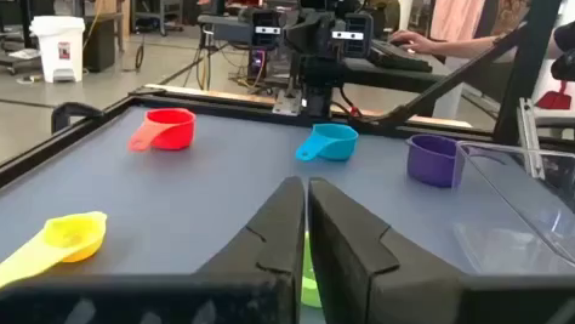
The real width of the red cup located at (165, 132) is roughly 0.088 m.
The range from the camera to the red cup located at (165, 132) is 0.582 m.
